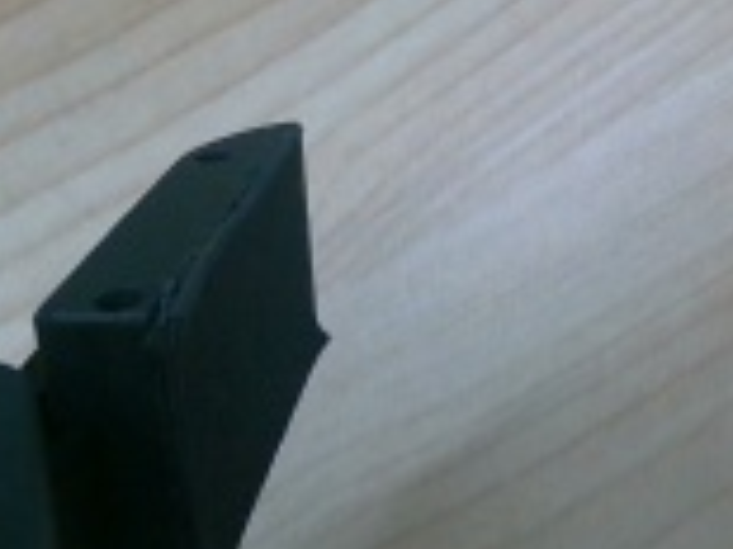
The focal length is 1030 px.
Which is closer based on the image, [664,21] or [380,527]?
[380,527]

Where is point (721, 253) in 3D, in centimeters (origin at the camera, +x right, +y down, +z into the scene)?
(4.8, -0.3, 13.4)

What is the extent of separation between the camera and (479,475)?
0.125 meters

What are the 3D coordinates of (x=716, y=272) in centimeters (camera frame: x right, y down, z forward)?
(4.7, 0.0, 13.3)

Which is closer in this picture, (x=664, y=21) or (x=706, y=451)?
(x=706, y=451)

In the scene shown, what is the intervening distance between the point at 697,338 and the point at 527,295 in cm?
2.3

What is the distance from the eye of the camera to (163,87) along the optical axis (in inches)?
6.22

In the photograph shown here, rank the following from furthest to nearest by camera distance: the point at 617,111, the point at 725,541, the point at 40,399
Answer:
the point at 617,111, the point at 725,541, the point at 40,399

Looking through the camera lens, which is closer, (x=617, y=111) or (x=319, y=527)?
(x=319, y=527)

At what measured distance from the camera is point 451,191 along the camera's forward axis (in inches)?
5.65

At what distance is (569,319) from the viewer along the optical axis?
132 millimetres

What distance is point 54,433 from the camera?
76 millimetres

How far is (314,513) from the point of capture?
12.6 centimetres

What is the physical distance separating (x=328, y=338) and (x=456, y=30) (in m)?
0.053

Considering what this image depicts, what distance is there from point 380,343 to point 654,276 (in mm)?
37

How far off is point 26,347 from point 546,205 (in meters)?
0.070

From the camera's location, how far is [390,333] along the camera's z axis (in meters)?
0.135

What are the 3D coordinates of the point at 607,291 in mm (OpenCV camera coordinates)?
(32, 2, 133)

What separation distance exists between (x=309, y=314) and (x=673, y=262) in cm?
5.3

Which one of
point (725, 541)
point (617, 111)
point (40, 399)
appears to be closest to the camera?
point (40, 399)

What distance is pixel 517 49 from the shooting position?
0.153m

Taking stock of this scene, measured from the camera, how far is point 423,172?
5.72 inches
